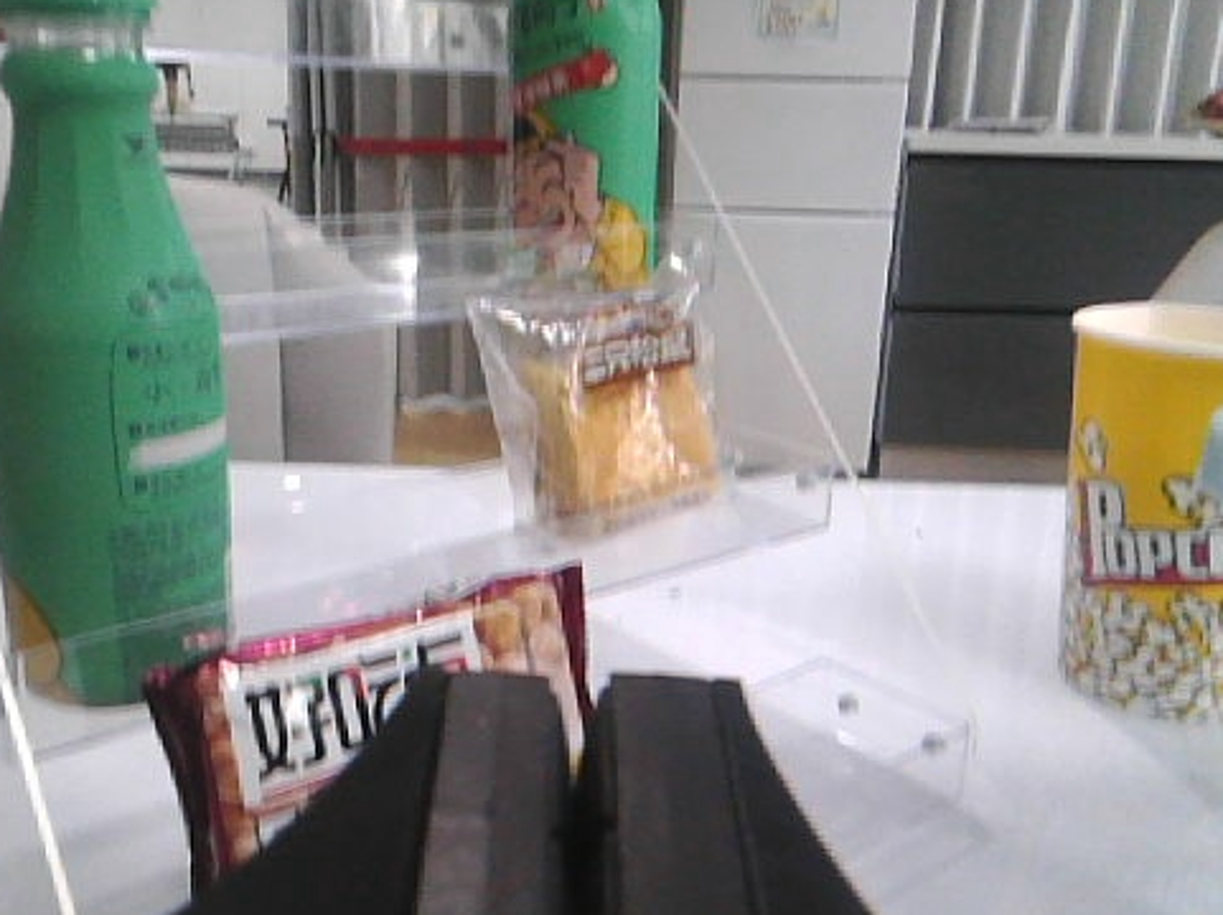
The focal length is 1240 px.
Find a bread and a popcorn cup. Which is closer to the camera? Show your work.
Bread: at (616, 413), depth ≈ 49.2 cm
Popcorn cup: at (1188, 512), depth ≈ 55.4 cm
Comparison: 49.2 < 55.4
Closer to the camera: bread
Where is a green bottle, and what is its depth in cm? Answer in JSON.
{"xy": [97, 359], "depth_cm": 33.6}
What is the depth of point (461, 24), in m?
0.553
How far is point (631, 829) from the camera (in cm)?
8.8
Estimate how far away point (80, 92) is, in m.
0.329
